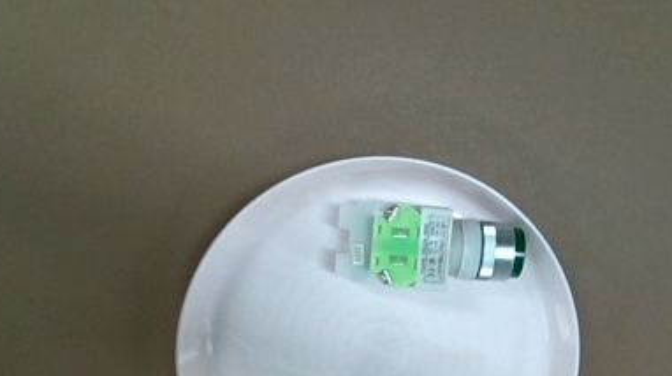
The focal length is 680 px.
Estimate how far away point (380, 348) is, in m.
0.329
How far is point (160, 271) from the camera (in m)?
0.318
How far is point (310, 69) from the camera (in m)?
0.308
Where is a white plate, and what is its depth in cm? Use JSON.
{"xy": [287, 345], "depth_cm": 32.5}
